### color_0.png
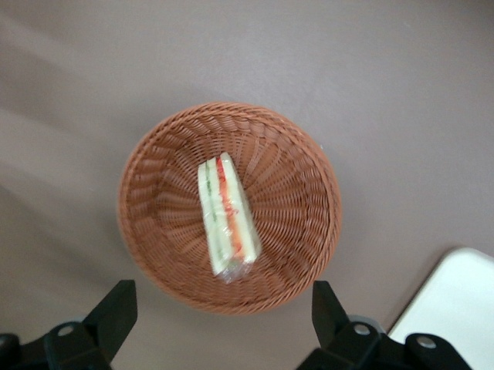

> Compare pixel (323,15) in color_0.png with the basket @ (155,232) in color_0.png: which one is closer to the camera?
Between pixel (323,15) in color_0.png and the basket @ (155,232) in color_0.png, the one closer to the camera is pixel (323,15) in color_0.png.
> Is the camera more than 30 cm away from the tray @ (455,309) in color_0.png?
yes
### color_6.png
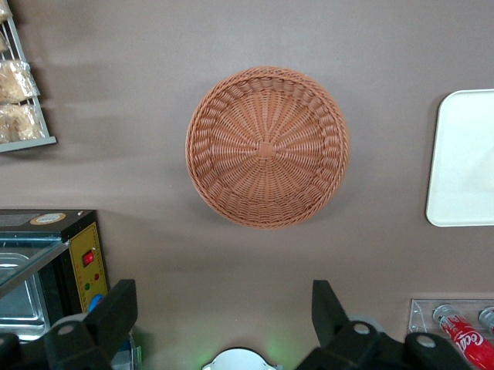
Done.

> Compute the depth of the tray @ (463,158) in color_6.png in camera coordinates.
The picture puts the tray @ (463,158) in color_6.png at a depth of 57.4 cm.
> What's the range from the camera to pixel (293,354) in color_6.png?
Pixel (293,354) in color_6.png sits 72.8 cm from the camera.
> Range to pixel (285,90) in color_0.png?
Seen from the camera, pixel (285,90) in color_0.png lies at a depth of 39.8 cm.
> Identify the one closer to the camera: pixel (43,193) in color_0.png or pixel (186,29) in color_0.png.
Between pixel (43,193) in color_0.png and pixel (186,29) in color_0.png, the one closer to the camera is pixel (186,29) in color_0.png.
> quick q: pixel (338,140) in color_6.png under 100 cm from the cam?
yes
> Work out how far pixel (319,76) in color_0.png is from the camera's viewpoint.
By my estimate, pixel (319,76) in color_0.png is 39.2 cm from the camera.
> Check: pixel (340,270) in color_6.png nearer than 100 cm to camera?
yes
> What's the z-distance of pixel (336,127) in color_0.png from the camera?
Pixel (336,127) in color_0.png sits 40.8 cm from the camera.
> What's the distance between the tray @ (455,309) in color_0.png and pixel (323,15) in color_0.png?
The Euclidean distance from the tray @ (455,309) in color_0.png to pixel (323,15) in color_0.png measures 48.0 cm.
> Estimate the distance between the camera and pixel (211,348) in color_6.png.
The camera is separated from pixel (211,348) in color_6.png by 73.8 cm.
